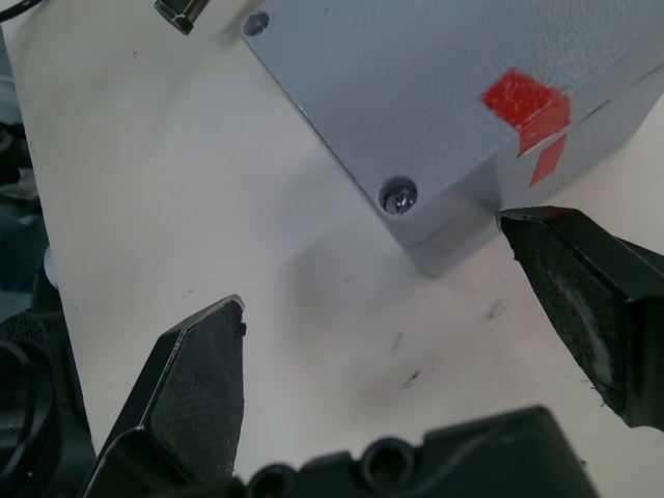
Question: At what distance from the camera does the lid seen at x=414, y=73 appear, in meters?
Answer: Approximately 0.078 meters

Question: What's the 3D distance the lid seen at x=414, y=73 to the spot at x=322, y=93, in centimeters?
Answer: Approximately 1.9 centimeters

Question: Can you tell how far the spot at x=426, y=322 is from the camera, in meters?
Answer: Approximately 0.119 meters

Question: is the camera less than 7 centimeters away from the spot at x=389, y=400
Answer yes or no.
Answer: No

